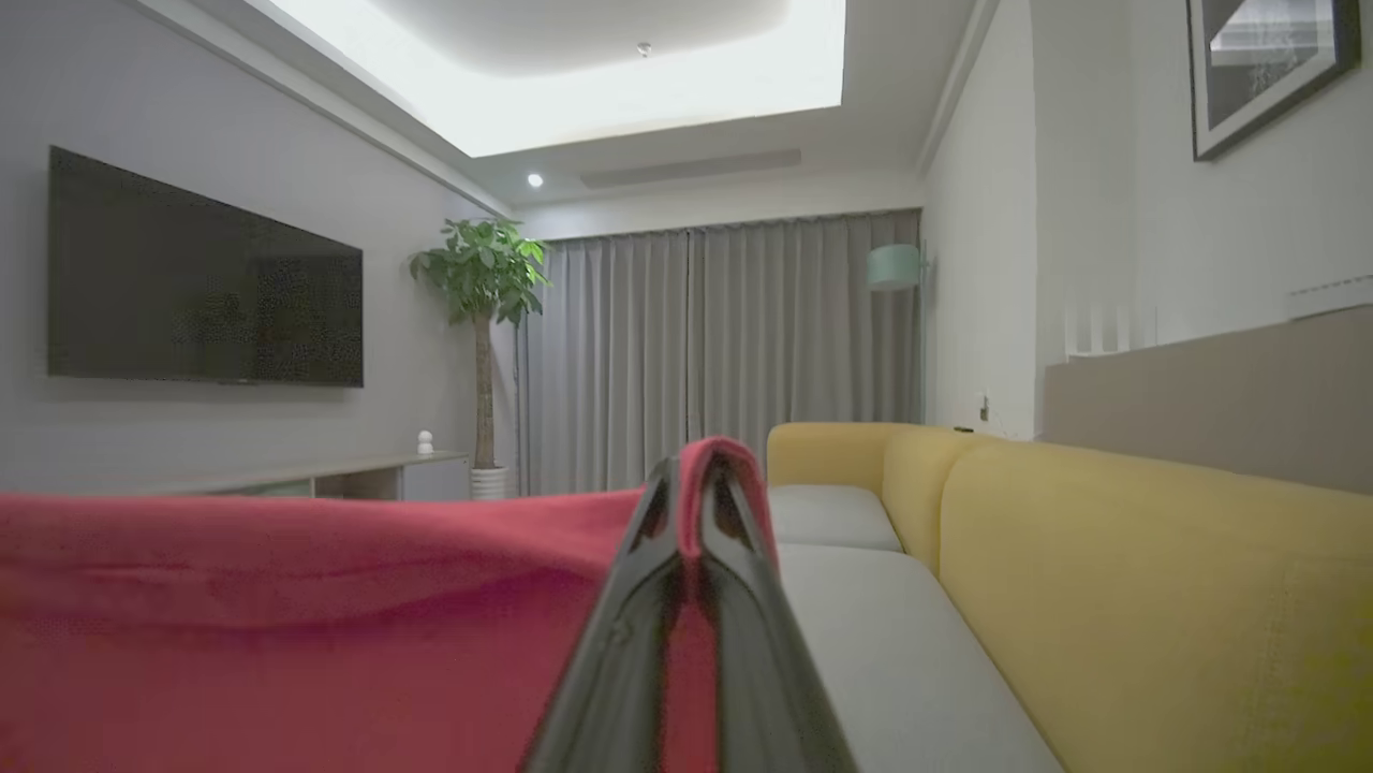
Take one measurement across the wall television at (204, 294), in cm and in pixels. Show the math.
True size ≈ 70.8 cm
Opposite edges: (201, 382), (209, 198)
Size in the image = sqrt((209 - 201)^2 + (382 - 198)^2) = 184 px
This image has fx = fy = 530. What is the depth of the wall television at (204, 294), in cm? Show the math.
Depth = focal length * true size / size in the image = 530 * 70.8 / 184 = 203.9 cm
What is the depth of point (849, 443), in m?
2.77
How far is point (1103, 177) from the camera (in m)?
1.50
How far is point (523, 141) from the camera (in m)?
3.20
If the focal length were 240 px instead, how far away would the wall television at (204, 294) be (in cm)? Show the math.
Depth = focal length * true size / size in the image = 240 * 70.8 / 184 = 92.3 cm
